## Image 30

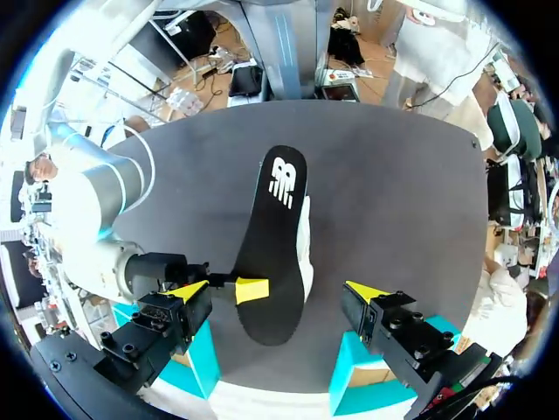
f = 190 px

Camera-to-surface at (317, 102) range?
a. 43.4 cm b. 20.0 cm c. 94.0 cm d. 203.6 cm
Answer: a
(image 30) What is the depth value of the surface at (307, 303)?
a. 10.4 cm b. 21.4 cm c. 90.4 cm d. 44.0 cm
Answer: d
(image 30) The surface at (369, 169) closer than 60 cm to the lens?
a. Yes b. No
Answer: a
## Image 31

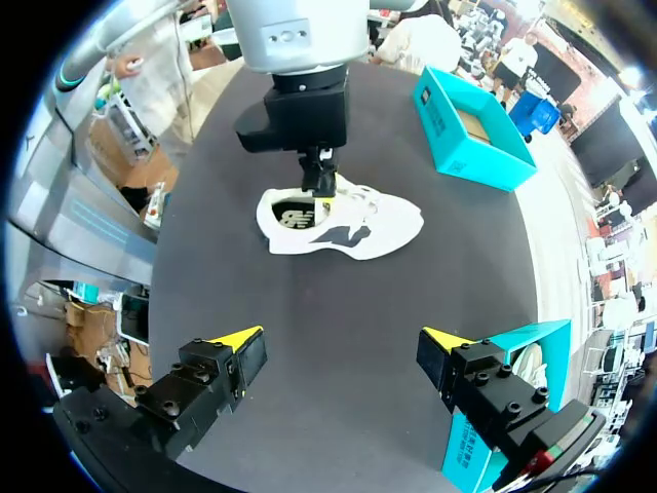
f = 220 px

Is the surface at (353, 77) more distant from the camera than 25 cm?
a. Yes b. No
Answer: a
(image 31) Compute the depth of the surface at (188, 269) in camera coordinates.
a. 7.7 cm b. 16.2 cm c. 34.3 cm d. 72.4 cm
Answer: c
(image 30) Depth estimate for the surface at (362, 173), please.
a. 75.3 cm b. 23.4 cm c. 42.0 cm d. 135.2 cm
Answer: c
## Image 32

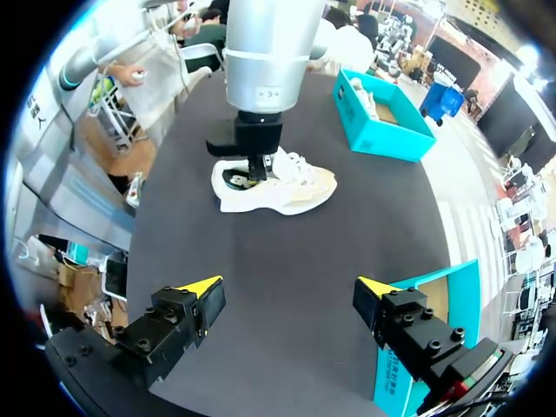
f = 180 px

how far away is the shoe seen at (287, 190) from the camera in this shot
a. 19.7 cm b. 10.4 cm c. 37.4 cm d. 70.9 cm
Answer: c
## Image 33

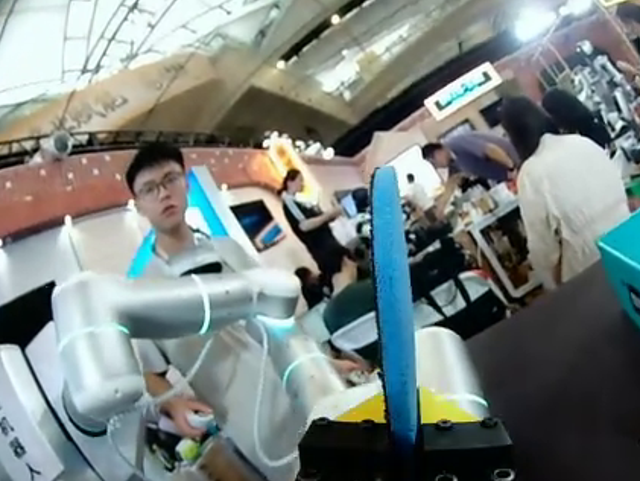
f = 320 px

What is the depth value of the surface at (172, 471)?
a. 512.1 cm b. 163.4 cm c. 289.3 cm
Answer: b
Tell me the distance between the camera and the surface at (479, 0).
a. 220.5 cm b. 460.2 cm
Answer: b
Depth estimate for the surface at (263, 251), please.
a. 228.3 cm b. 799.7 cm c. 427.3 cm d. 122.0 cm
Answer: c
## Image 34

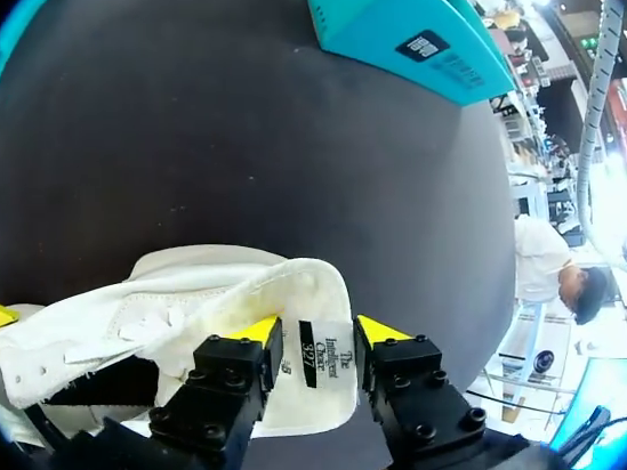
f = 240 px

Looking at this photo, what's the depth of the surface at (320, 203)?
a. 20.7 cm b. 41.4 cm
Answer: a
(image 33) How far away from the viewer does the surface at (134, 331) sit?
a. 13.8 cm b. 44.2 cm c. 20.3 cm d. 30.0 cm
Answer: b
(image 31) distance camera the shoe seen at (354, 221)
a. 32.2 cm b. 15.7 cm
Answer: a
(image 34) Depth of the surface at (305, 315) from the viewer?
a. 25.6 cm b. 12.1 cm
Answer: b
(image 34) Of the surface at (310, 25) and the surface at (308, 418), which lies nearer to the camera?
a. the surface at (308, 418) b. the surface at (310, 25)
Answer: a
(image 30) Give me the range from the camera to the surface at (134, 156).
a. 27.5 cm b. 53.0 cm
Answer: b
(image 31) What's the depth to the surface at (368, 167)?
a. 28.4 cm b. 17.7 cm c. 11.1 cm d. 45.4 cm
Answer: d
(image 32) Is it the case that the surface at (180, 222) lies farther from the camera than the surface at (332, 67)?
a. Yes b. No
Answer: b
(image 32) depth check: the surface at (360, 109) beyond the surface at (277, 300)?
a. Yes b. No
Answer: a
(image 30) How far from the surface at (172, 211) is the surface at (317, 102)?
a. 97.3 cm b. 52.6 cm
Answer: b
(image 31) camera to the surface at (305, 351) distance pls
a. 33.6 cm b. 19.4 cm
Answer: a
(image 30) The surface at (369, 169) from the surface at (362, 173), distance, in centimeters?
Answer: 2.4 cm
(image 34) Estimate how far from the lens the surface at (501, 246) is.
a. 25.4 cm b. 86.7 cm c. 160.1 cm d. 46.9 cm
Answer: d
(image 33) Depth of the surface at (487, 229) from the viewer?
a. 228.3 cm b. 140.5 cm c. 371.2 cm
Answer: a
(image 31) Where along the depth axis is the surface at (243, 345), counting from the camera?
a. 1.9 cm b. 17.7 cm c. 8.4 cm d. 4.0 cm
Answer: c
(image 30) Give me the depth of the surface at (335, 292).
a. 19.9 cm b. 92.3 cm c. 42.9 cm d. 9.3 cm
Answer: c
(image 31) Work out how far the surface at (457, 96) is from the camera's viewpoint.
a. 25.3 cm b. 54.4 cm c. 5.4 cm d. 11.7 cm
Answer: b
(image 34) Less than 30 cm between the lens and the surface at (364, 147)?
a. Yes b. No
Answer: a
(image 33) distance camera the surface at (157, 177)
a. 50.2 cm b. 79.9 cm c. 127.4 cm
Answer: b
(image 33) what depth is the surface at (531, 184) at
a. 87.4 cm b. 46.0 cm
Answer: a
